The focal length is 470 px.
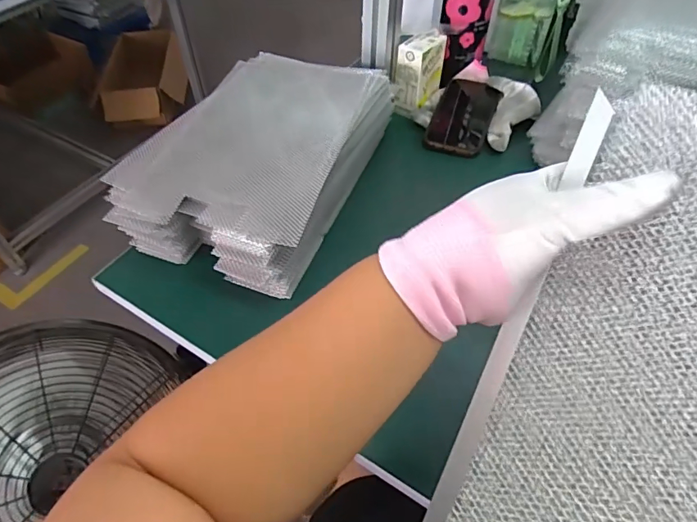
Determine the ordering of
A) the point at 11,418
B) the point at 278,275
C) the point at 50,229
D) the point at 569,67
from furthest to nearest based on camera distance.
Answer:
the point at 50,229 → the point at 11,418 → the point at 569,67 → the point at 278,275

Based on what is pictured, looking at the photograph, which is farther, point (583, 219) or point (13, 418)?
point (13, 418)

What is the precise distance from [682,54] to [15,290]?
172.2 cm

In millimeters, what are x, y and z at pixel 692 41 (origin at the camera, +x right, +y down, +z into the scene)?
(372, -239, 542)

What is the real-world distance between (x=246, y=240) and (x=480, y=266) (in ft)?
0.890

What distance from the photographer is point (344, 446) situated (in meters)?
0.269

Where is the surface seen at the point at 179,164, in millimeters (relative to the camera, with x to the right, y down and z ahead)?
(-197, -113, 537)

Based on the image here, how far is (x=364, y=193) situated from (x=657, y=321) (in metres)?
0.406

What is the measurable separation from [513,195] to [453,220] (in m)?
0.031

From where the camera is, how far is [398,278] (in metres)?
0.247

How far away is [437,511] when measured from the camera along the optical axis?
287 millimetres

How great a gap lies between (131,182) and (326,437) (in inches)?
15.37

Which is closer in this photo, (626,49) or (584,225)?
(584,225)

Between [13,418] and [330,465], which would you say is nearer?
[330,465]

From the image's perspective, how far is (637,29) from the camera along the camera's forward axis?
0.556 metres

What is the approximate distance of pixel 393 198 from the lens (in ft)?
2.047

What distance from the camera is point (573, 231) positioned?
231 mm

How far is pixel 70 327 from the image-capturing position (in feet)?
2.531

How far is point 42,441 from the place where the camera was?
655 millimetres

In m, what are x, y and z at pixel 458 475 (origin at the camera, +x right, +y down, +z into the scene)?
(0.064, 0.126, 0.282)

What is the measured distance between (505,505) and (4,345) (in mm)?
719

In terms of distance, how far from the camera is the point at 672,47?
54.1 cm

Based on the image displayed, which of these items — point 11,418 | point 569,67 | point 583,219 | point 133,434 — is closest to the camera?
point 583,219
